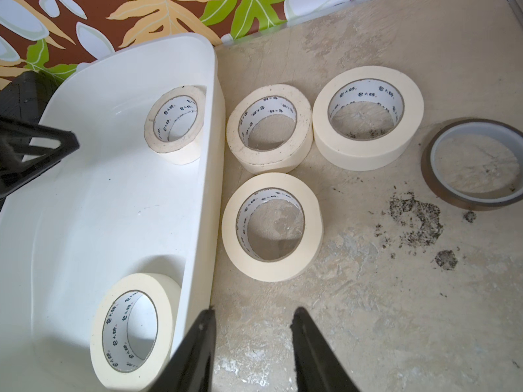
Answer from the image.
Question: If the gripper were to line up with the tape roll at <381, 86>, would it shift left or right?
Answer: Right.

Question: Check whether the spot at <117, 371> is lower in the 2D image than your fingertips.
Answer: Yes.

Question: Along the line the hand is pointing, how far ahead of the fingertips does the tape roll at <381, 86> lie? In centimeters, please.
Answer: Approximately 23.4 centimeters.

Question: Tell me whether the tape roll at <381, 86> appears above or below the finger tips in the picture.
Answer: Above.

